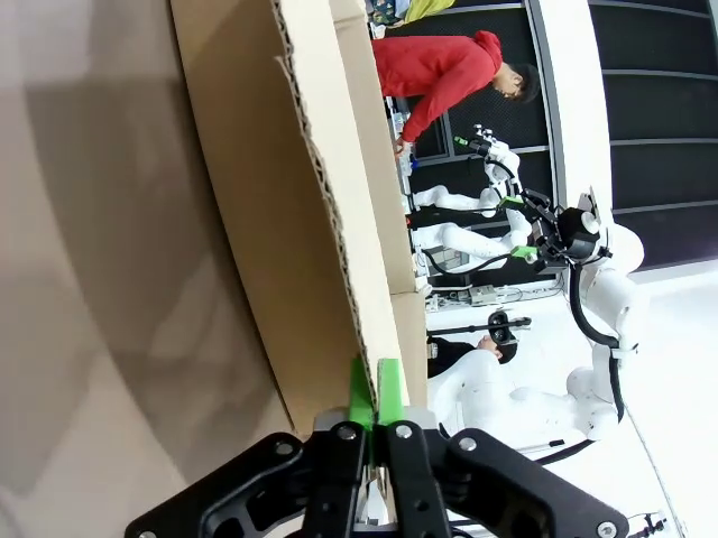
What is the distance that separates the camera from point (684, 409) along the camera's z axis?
8.664ft

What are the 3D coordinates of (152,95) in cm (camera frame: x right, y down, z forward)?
(-10.6, -9.2, 17.6)

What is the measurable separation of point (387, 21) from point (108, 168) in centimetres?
268.3

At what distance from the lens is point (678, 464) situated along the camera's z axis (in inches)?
88.25

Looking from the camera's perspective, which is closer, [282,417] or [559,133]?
[282,417]

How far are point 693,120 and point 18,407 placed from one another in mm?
5702

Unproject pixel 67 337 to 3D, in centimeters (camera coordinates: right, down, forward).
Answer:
(-10.7, 2.3, 12.1)

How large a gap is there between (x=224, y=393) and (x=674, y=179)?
5.572 metres

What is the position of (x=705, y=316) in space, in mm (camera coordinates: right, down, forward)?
(4032, 482, 3490)

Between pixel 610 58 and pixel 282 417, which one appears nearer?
pixel 282 417

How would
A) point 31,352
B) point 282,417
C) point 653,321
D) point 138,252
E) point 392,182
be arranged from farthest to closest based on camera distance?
point 653,321, point 392,182, point 282,417, point 138,252, point 31,352

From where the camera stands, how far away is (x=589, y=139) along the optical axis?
3.887m

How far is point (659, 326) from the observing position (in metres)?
3.662

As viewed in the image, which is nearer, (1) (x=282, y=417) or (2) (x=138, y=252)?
(2) (x=138, y=252)

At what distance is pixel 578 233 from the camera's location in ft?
1.979

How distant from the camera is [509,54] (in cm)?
378.7

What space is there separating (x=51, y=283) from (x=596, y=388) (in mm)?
1061

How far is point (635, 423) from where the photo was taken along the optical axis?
2773 millimetres

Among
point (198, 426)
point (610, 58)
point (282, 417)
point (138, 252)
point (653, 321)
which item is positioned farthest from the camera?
point (653, 321)

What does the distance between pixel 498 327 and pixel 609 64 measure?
11.860 ft

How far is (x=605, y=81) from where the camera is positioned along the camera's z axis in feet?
11.631

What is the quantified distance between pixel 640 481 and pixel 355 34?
134.75 inches

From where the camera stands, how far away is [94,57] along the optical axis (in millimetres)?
134
